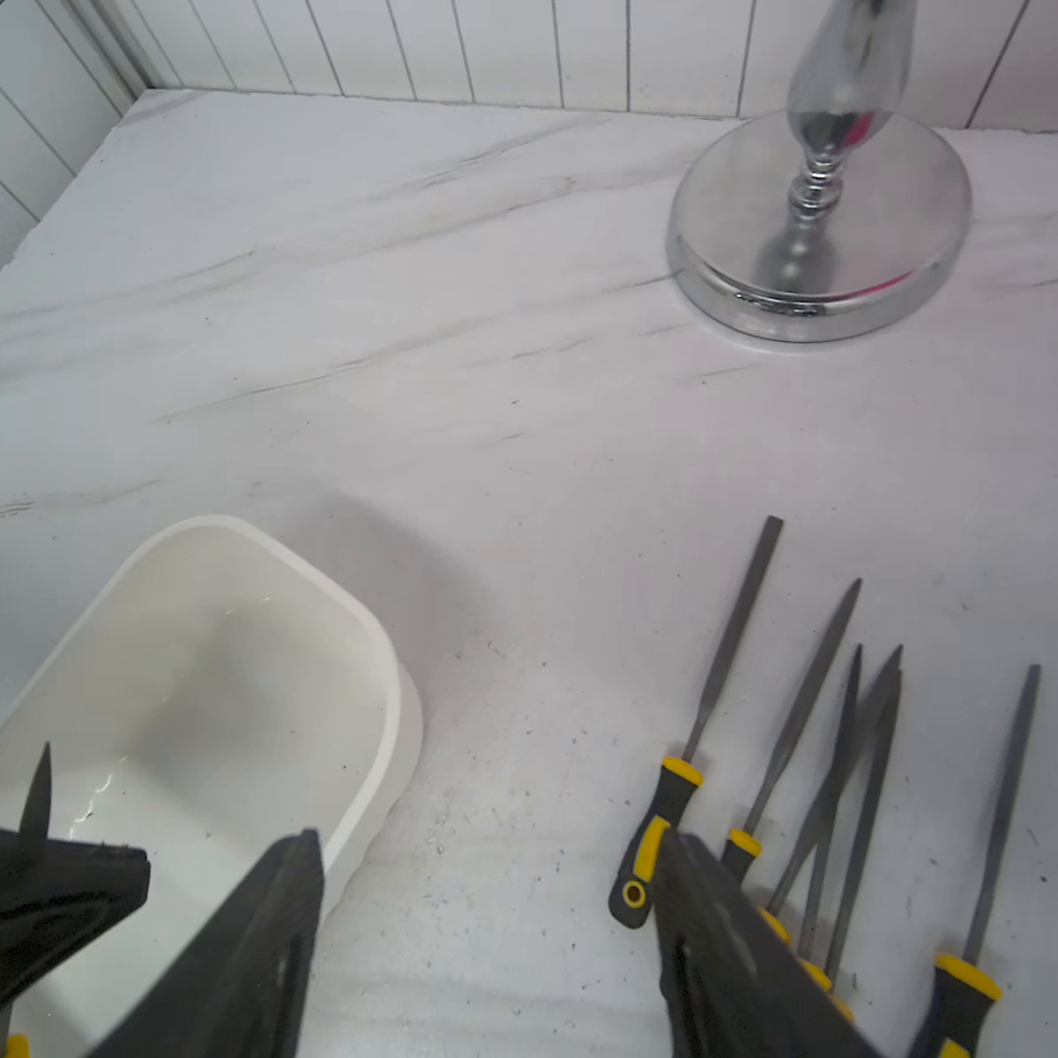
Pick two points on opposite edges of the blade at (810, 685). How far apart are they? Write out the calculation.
Real size ~ 11.5 cm
Edge pixels: (750, 832), (854, 580)
Apparent size = sqrt((854 - 750)**2 + (832 - 580)**2) = 273 px
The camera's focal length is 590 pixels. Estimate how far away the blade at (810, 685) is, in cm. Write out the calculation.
Distance = focal length * real size / apparent size = 590 * 11.5 / 273 = 24.9 cm
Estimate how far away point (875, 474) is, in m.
0.29
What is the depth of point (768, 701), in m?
0.26
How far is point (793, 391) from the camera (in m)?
0.32
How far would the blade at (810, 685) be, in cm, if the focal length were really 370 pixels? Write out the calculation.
Distance = focal length * real size / apparent size = 370 * 11.5 / 273 = 15.6 cm
